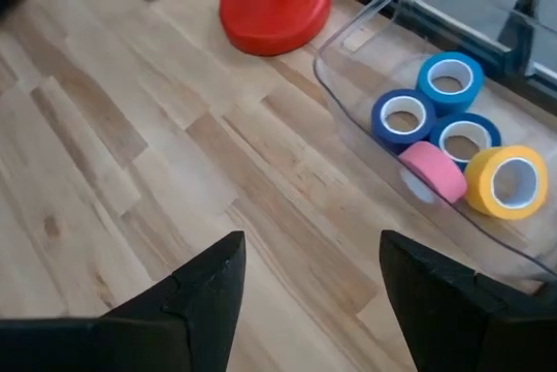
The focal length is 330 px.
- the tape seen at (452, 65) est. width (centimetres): 6.3
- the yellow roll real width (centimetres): 6.2
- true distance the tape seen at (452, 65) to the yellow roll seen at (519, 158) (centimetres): 12.5
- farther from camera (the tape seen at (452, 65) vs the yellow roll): tape
